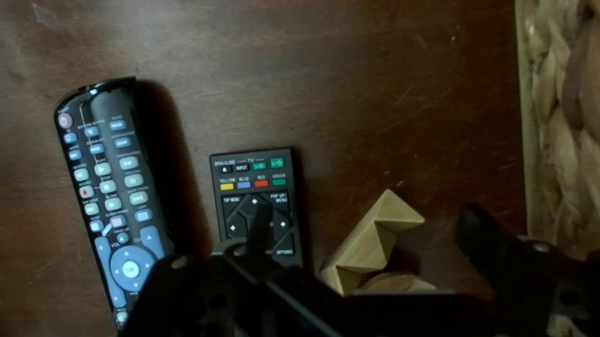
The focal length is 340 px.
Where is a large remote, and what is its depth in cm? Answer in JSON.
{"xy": [94, 115], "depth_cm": 17.7}
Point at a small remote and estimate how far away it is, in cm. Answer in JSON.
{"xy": [253, 174], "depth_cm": 17.9}
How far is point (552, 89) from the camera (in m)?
0.145
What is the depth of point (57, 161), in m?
0.213
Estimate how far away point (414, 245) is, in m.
0.193
